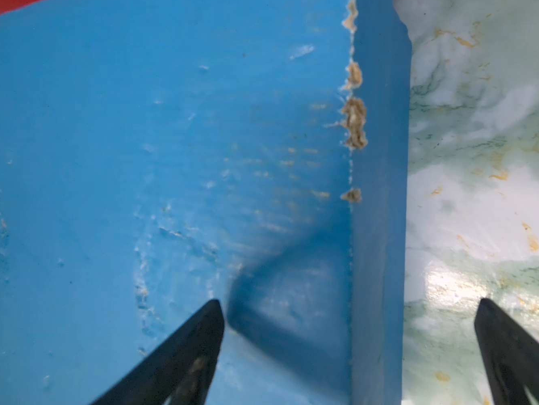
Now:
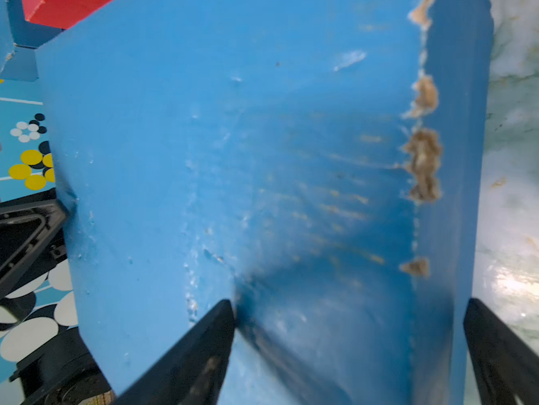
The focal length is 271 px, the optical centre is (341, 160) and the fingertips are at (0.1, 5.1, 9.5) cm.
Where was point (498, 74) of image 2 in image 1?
[435, 102]
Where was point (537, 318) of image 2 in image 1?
[466, 301]
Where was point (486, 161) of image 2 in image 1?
[427, 172]
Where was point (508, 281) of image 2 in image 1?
[444, 272]
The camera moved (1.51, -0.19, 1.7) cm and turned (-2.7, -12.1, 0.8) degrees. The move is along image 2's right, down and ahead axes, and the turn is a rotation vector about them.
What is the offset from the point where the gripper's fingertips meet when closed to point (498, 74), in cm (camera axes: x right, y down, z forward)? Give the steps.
Same point in image 1: (435, 102)
Lens distortion: small
With the camera's turn undone = (435, 102) rotated by (2.7, 12.1, -0.8) degrees = (506, 80)
Shift in x = 506 − 498 = 8 px, too small to triangulate
Depth ≈ 14.2 cm
Right of the camera ≈ 8.2 cm
Down from the camera ≈ -4.2 cm
Offset = (right, down, depth) − fingertips = (8.2, -4.2, 14.2) − (0.1, 5.1, 9.5) = (8.1, -9.3, 4.7) cm
Is that point where the fingertips would close? no
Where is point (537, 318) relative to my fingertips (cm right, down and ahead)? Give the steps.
Same point in image 1: (466, 301)
Lens distortion: small, but non-square pixels can throw off triangulation
Depth ≈ 14.5 cm
Right of the camera ≈ 10.5 cm
Down from the camera ≈ 7.9 cm
Offset = (right, down, depth) − fingertips = (10.5, 7.9, 14.5) − (0.1, 5.1, 9.5) = (10.4, 2.8, 5.0) cm
Is that point where the fingertips would close? no
